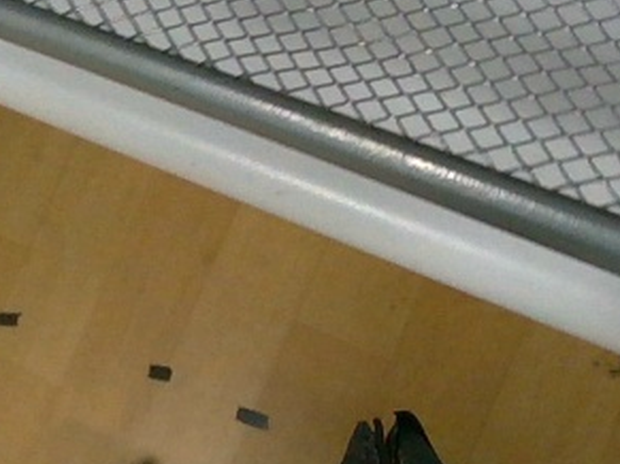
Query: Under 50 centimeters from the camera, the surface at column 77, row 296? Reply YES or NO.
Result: NO.
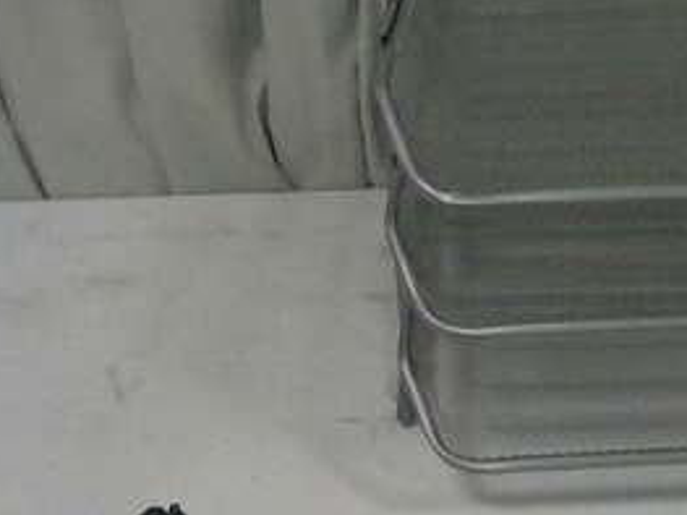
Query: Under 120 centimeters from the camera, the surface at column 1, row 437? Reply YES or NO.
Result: YES.
